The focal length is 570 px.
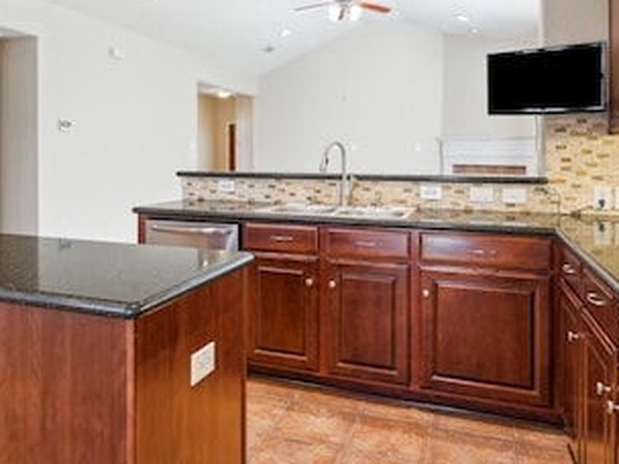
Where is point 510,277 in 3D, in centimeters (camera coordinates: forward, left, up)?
(262, -85, -18)

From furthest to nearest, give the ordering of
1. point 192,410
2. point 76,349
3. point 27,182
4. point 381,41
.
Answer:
point 381,41 > point 27,182 > point 192,410 > point 76,349

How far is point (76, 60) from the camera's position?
529cm

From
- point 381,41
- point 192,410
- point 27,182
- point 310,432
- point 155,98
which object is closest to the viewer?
point 192,410

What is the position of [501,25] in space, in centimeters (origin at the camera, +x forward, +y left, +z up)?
(769, -255, 280)

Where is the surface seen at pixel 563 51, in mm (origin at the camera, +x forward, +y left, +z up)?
(2753, -1183, 864)

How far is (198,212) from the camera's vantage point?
307 cm

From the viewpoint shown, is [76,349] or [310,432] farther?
[310,432]

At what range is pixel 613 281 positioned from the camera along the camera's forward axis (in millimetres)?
1569

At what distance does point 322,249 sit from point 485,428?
1.05 metres

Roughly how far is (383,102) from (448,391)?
714 cm

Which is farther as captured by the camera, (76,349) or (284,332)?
(284,332)

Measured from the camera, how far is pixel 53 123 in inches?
200

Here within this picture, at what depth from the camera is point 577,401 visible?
2227 mm

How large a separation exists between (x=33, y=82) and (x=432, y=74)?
6237 mm

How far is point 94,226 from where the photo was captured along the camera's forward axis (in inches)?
227

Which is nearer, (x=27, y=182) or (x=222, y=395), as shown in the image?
(x=222, y=395)

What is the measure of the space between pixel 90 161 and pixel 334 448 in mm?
4227

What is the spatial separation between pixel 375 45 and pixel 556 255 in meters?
7.39

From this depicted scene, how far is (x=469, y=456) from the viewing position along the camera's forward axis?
8.18ft

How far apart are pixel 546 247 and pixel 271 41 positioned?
6487 millimetres

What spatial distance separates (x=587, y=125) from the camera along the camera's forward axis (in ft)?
9.61

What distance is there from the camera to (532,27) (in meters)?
7.66
